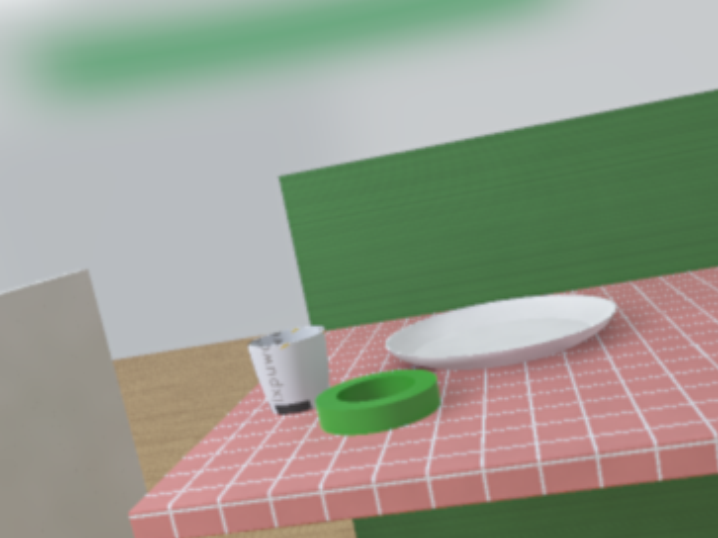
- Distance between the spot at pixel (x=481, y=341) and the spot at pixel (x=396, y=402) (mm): 272 millimeters
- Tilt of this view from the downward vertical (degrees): 84 deg
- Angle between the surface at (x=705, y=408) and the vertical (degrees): 90 deg
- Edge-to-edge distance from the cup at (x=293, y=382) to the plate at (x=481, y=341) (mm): 80 millimeters
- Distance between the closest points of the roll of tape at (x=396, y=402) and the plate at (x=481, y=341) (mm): 39 millimeters
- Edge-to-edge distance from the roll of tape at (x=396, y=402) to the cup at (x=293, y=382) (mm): 24 millimeters
